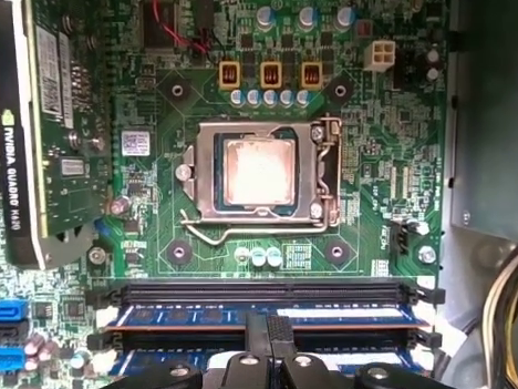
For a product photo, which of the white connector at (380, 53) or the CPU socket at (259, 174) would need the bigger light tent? the CPU socket
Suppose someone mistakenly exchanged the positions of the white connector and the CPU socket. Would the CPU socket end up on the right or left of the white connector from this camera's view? right
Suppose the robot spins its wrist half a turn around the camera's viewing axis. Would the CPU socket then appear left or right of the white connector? right
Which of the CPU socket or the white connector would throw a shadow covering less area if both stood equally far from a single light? the white connector
